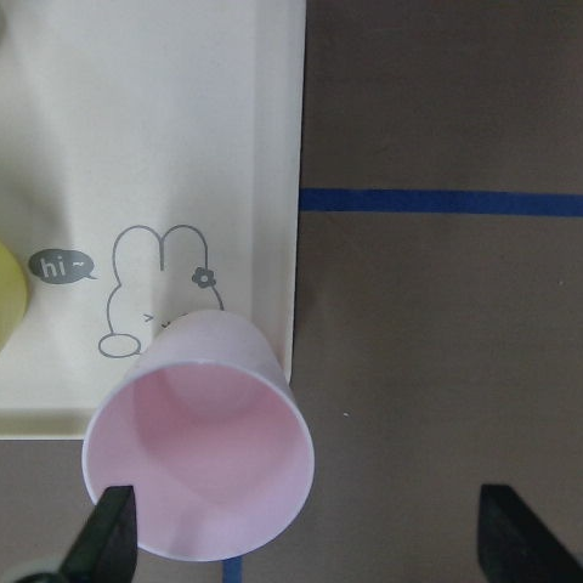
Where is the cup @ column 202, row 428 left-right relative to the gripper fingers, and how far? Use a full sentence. Laterally, the cup @ column 202, row 428 lies away from the gripper tips by 5 cm to the left.
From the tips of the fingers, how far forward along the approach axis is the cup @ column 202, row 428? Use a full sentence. Projected onto the approach axis, the distance from the fingertips to the cup @ column 202, row 428 comes to 11 cm.
